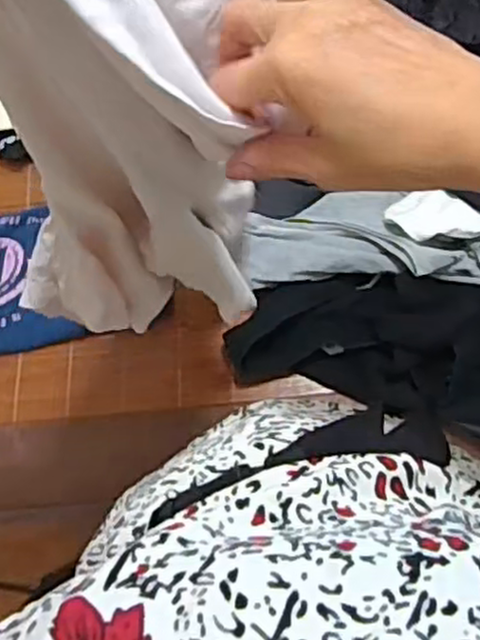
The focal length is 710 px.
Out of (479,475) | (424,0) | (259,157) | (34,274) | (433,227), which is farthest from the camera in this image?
(424,0)

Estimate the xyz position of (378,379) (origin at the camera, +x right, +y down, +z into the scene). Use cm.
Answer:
(17.2, 6.8, 90.3)

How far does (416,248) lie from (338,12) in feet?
1.974

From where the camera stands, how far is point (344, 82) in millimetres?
257

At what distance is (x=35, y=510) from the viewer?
102.9 centimetres

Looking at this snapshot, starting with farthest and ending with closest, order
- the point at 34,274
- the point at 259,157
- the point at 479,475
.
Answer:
the point at 34,274
the point at 479,475
the point at 259,157

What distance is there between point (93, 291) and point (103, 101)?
0.745ft

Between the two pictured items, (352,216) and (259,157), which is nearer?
(259,157)

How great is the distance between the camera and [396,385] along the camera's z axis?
0.896 metres

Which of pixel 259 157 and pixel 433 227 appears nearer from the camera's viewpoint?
pixel 259 157

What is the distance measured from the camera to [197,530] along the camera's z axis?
32.2cm

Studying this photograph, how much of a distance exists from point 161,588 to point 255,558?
0.117ft

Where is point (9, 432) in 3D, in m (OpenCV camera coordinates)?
(-0.289, 0.133, 0.972)

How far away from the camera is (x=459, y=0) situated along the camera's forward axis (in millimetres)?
924

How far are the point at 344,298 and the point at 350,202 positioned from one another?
142 millimetres

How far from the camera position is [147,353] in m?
0.989

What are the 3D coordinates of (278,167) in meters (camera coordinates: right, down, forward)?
(0.017, -0.068, 0.307)

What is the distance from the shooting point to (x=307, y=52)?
0.854 feet

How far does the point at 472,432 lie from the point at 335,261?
26.4 cm

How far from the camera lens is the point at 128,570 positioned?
0.295 m

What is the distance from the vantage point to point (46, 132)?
42.7 cm

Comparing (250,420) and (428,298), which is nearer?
(250,420)

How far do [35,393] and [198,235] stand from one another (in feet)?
1.395
